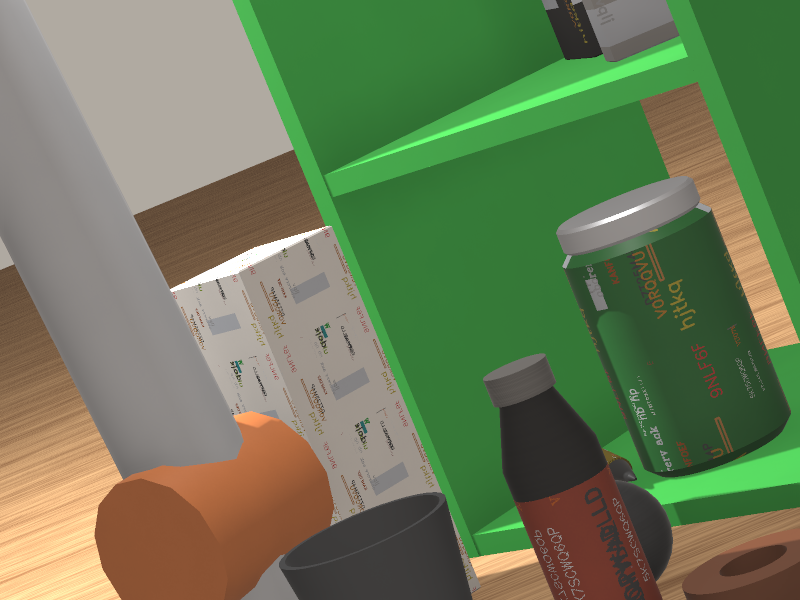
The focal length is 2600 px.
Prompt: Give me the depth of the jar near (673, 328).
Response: Estimated at 136 cm.

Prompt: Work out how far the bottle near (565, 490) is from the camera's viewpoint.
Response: The depth is 114 cm.

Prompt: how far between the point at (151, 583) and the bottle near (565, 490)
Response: The distance is about 24 cm.

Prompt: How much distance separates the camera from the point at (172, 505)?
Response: Around 125 cm.

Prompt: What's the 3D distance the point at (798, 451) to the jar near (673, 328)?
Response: Straight line: 9 cm.

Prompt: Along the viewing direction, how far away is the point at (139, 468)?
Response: Its depth is about 127 cm.

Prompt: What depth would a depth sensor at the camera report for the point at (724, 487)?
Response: It's roughly 133 cm from the lens.

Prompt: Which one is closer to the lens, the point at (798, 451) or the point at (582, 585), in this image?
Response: The point at (582, 585) is closer.

